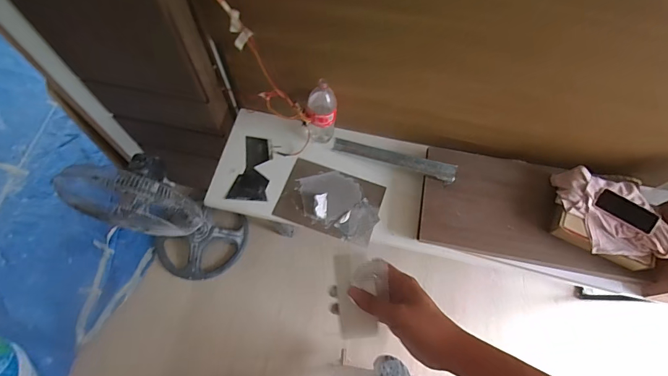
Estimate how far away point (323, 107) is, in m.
1.199
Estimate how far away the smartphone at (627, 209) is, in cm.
111.1
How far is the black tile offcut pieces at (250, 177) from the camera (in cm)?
130.3
